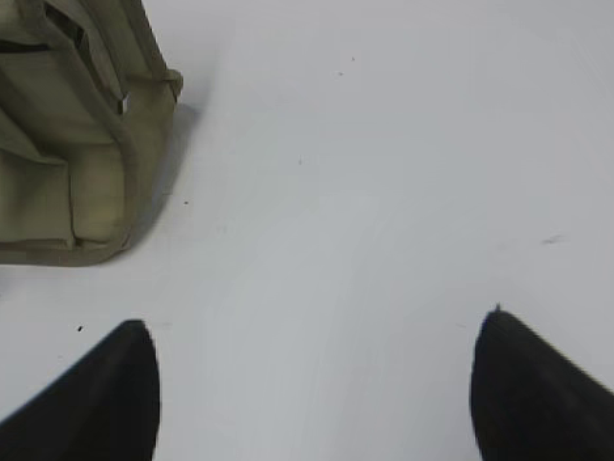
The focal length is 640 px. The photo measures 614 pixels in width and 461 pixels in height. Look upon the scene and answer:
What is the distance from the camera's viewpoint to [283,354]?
1.183 feet

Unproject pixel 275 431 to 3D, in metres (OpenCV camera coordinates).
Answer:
(-0.016, 0.105, 0.336)

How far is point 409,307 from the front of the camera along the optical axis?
37.0 centimetres

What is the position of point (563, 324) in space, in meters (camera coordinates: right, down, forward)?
(0.143, 0.052, 0.356)

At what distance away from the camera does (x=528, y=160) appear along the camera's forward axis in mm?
424

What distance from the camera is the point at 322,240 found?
15.82 inches

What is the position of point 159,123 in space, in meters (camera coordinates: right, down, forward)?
(-0.098, -0.071, 0.431)

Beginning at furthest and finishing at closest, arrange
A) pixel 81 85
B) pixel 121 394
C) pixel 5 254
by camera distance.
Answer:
pixel 5 254 → pixel 81 85 → pixel 121 394

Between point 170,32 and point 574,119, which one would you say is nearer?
point 574,119

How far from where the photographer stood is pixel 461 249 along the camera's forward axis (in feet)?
1.277

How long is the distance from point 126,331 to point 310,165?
33.4 cm

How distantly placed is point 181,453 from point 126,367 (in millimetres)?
252

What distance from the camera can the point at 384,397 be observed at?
1.119 ft

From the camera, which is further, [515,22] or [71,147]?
[515,22]

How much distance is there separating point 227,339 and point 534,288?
7.09 inches

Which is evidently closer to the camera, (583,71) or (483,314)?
(483,314)

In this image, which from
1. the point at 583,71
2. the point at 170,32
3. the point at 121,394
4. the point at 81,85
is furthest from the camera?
the point at 170,32

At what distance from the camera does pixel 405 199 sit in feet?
1.361

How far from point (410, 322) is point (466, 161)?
0.416 ft

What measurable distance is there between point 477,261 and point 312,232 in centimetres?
10.3

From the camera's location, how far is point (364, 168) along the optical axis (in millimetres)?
433

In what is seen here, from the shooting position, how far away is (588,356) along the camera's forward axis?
1.129 feet

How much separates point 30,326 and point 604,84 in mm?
414
